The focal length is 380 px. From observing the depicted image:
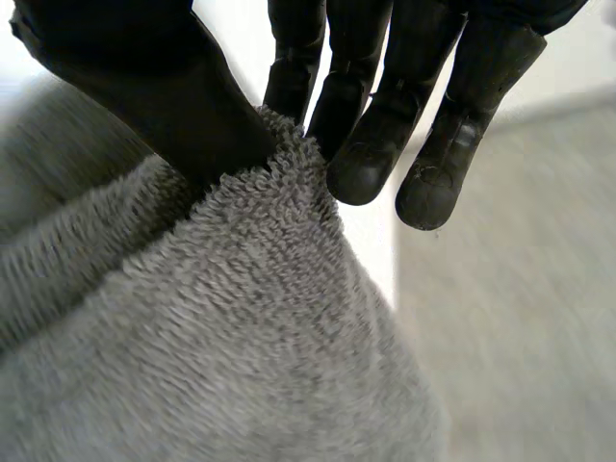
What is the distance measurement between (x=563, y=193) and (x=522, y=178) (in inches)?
2.99

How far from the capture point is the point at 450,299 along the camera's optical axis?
0.65 meters

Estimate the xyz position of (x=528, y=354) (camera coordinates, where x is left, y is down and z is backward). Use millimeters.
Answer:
(-331, 187, -555)

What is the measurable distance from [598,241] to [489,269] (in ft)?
0.54

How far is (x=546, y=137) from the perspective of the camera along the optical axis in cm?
73.6

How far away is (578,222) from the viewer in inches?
24.43

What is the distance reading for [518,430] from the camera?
1.685ft

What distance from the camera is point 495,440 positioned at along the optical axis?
0.52 m

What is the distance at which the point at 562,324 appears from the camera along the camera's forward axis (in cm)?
55.5

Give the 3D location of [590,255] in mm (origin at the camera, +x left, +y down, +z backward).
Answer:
(-446, 43, -586)

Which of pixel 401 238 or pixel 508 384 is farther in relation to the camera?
pixel 401 238

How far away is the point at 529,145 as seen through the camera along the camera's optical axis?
2.432 ft

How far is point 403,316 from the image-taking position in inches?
26.63

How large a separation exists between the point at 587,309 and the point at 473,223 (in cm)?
22.6

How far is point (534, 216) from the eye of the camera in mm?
661

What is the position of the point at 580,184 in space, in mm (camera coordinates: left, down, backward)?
(-481, -76, -653)

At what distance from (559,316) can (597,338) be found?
5.1 cm

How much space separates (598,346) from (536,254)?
160 millimetres

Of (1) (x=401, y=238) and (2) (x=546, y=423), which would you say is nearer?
(2) (x=546, y=423)

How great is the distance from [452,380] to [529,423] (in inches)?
4.32
